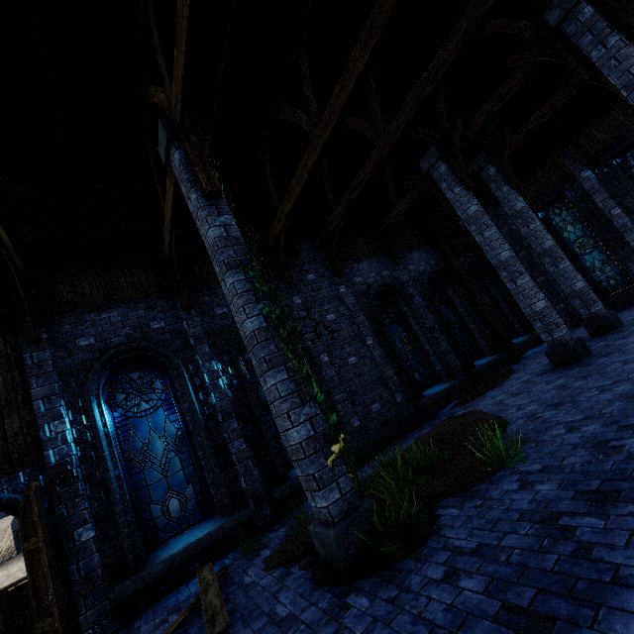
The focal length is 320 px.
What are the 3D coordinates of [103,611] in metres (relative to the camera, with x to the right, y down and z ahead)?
(-3.49, 4.81, 5.18)

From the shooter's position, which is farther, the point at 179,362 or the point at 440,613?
the point at 179,362

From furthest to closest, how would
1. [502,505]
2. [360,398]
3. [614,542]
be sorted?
[360,398]
[502,505]
[614,542]

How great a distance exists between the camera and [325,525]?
3.83 meters

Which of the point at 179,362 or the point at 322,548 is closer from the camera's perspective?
the point at 322,548

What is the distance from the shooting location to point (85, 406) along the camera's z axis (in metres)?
6.31

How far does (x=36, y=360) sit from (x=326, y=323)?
6839 millimetres

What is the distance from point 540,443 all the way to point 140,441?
7.37m

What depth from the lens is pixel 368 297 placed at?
35.9ft

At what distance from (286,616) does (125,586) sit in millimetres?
3593

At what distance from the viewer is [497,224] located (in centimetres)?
1612

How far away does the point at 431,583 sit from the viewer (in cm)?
280

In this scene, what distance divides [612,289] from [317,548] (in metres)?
16.3

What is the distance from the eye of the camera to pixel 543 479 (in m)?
3.56

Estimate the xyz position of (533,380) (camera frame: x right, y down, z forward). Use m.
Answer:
(5.64, 1.67, 8.27)

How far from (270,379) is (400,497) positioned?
95.3 inches

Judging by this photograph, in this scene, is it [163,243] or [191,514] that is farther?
[163,243]

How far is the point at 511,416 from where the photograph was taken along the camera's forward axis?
627 cm

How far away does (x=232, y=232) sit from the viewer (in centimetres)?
494

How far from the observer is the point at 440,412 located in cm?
999

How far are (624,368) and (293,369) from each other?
6311 mm

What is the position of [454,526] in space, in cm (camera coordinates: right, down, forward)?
(151, 231, 350)

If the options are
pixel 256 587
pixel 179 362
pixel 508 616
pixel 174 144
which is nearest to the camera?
pixel 508 616
